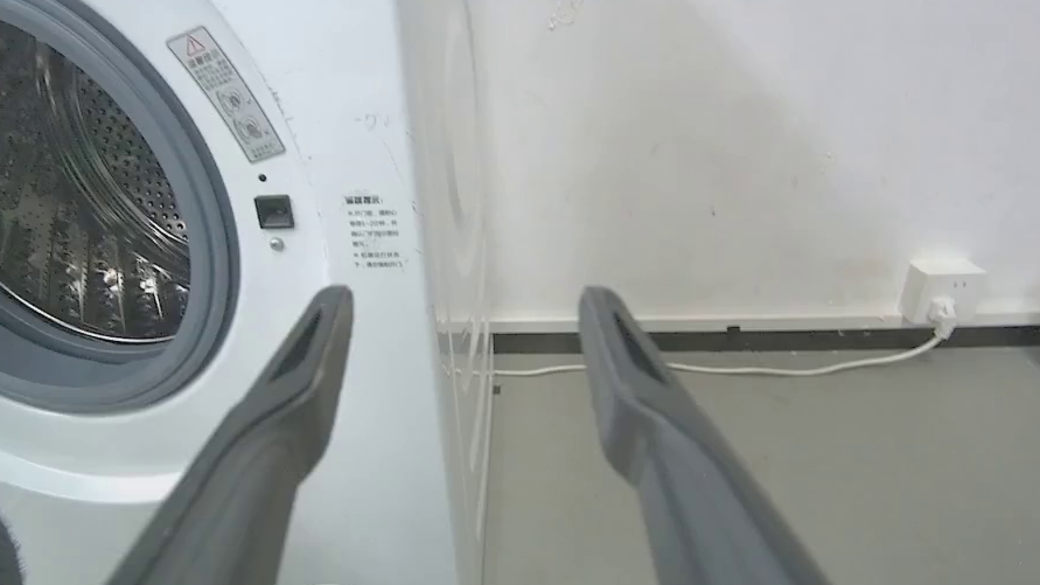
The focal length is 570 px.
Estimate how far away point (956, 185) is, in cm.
78.8
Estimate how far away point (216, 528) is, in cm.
6.5
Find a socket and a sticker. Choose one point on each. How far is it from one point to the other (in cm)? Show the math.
Socket: at (943, 277), depth ≈ 82.0 cm
Sticker: at (196, 49), depth ≈ 32.2 cm
Offset in the image plane ≈ 88.0 cm
Depth offset = 82.0 - 32.2 = 49.8 cm
Straight-line distance = √(offset in the image plane² + depth offset²) = √(88.0² + 49.8²) = 101.1 cm
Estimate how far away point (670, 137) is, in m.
0.809
